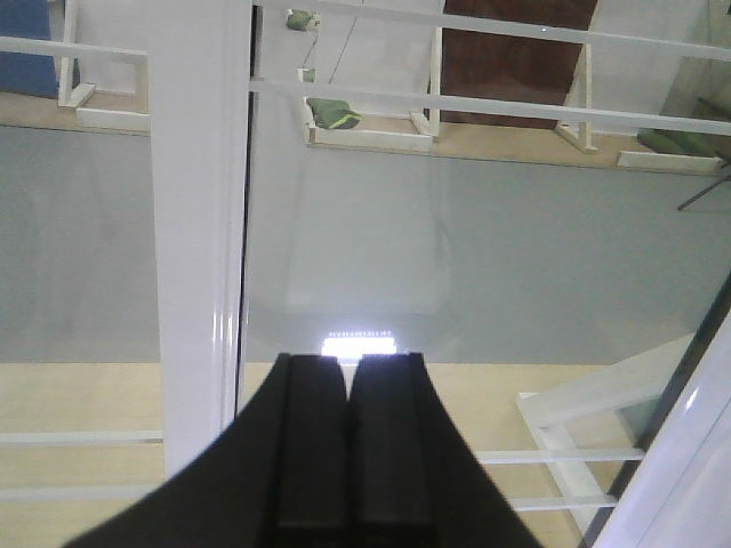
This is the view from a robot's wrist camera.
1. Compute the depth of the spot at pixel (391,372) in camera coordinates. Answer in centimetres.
10.2 cm or so.
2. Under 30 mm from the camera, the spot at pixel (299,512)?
no
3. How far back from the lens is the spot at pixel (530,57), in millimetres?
Depth: 487 mm.
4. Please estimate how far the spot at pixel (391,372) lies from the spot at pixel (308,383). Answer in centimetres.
About 1.5 cm.
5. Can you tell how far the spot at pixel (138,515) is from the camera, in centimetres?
The depth is 6.9 cm.
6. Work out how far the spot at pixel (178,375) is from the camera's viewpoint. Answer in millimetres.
Roughly 611 mm from the viewpoint.
